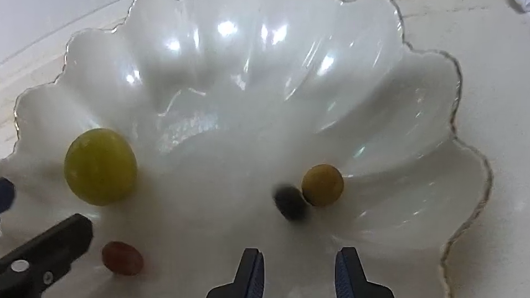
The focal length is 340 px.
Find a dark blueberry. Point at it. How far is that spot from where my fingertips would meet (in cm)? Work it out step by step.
Where the fingertips would meet: at (301, 259), depth ~ 12.9 cm
Dark blueberry: at (291, 202), depth ~ 19.3 cm
Forward = object depth - fingertip depth = 19.3 - 12.9 = 6.4 cm
Right of the fingertips ~ -0.5 cm
Down from the fingertips ~ -1.6 cm
Total distance = sqrt(forward**2 + right**2 + down**2) = sqrt(6.4**2 + (-0.5)**2 + (-1.6)**2) = 6.6 cm
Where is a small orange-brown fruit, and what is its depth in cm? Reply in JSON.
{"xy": [323, 184], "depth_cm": 18.0}
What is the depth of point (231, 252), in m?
0.185
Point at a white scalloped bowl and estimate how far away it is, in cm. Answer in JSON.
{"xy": [238, 51], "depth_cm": 23.6}
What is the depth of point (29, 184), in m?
0.178
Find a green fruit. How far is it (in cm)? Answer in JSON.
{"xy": [101, 166], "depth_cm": 17.7}
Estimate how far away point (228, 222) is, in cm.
19.4
